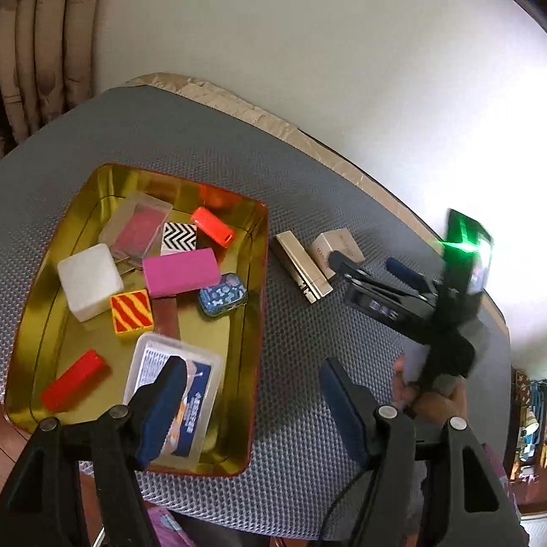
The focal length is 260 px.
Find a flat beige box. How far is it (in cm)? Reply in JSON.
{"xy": [301, 269], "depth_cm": 26.9}
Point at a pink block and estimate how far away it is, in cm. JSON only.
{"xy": [181, 271], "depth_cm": 20.1}
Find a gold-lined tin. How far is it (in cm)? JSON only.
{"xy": [248, 336], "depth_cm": 20.4}
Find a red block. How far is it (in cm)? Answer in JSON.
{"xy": [74, 381], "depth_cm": 14.2}
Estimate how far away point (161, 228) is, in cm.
22.3
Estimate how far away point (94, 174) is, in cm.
19.0
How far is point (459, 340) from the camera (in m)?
0.137
